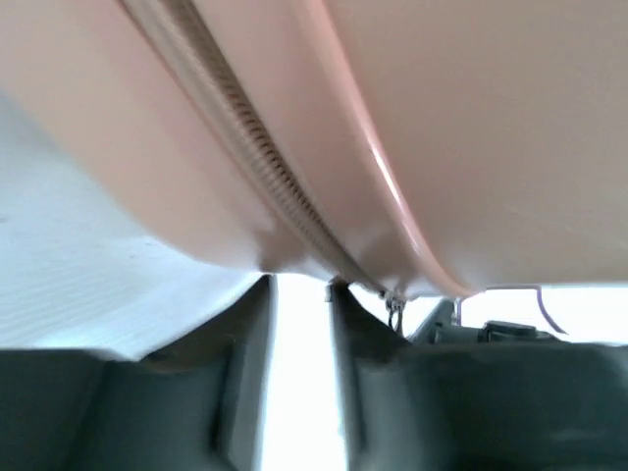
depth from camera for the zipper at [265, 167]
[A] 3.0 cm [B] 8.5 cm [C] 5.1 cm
B
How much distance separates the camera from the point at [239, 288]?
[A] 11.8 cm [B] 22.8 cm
B
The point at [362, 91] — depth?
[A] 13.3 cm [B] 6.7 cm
B
